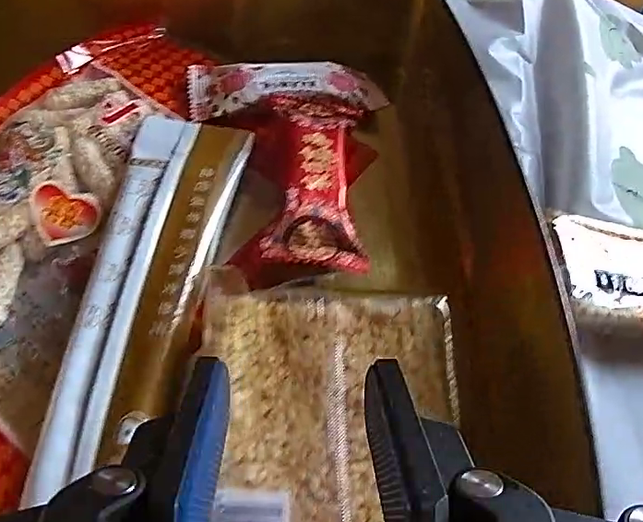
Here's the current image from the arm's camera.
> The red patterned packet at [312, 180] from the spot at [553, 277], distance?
About 89 mm
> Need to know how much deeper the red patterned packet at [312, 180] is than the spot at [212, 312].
About 33 mm
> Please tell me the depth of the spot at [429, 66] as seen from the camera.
About 259 mm
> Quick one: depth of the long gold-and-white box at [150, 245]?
About 184 mm
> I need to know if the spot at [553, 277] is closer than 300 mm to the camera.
Yes
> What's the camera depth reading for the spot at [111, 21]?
About 254 mm
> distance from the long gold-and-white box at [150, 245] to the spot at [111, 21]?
About 144 mm
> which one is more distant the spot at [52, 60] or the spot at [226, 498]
The spot at [52, 60]
